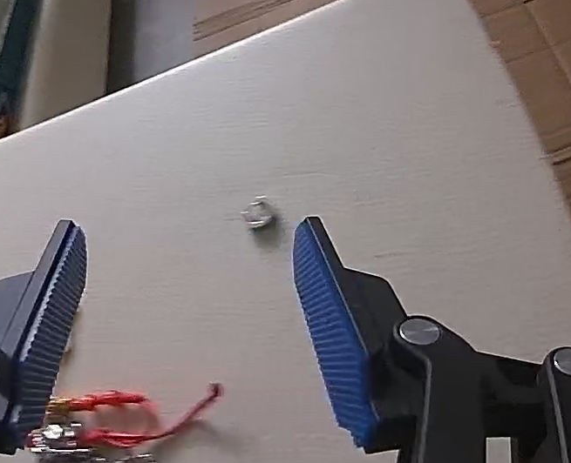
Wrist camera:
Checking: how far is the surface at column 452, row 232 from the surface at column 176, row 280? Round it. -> 11 cm.
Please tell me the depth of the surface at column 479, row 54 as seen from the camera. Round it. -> 20 cm.
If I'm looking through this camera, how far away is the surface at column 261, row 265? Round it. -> 21 cm.
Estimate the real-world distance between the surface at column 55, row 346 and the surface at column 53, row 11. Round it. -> 76 cm.
